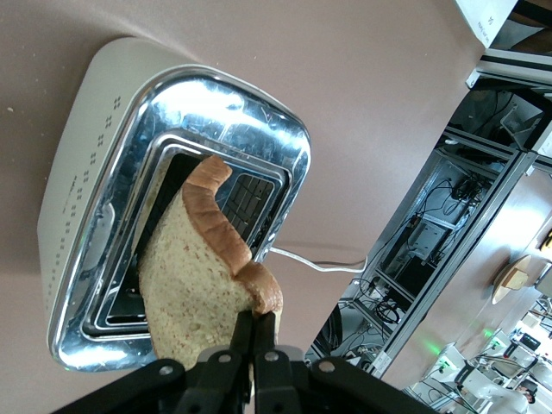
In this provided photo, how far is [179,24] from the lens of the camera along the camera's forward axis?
334mm

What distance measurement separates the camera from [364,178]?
24.79 inches

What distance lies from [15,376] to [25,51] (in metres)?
0.39

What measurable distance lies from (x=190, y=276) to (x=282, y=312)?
0.55m

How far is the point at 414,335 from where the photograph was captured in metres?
1.32

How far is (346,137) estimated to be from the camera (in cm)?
55.0

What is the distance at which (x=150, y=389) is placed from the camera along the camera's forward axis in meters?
0.10

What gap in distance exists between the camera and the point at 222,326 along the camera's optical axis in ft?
0.53

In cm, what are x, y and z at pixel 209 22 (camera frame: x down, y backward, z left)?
(-19.5, -34.9, 7.3)

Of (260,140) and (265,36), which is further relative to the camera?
(265,36)

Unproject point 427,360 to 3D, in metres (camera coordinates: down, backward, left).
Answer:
(0.771, -1.671, -0.754)

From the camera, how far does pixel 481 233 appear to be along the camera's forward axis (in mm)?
1208

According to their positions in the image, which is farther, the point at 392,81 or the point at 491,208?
the point at 491,208

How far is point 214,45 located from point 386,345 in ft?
4.40

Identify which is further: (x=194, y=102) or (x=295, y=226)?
(x=295, y=226)

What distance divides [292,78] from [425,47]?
27.0 cm

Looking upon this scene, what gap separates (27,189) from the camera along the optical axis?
328 millimetres

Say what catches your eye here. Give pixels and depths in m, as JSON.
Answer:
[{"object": "toaster", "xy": [96, 198], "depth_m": 0.198}, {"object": "bread", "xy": [194, 289], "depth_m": 0.171}]
